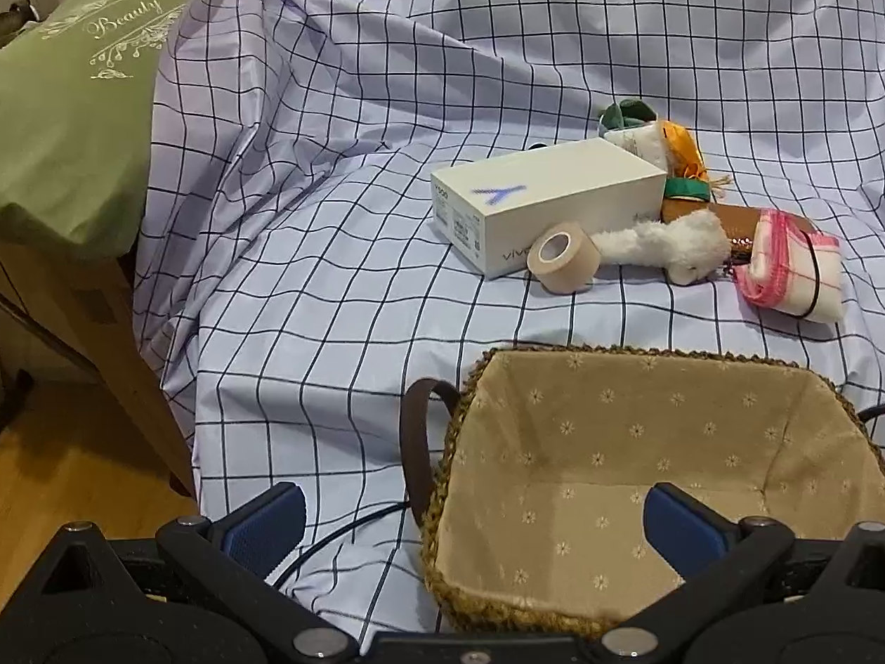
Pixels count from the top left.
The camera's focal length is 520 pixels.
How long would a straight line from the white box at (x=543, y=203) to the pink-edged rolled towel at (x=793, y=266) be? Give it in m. It comes to 0.187 meters.
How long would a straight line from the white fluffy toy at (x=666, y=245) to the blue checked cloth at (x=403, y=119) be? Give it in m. It comes to 0.402 meters.
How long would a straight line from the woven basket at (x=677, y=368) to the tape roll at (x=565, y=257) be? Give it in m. It comes to 0.109 meters.
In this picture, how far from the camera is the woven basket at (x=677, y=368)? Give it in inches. Looks like 12.6 inches.
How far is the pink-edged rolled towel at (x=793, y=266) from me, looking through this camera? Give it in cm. The depth is 30.6 centimeters.
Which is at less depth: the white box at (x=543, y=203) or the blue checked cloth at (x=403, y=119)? The white box, by the look of it.
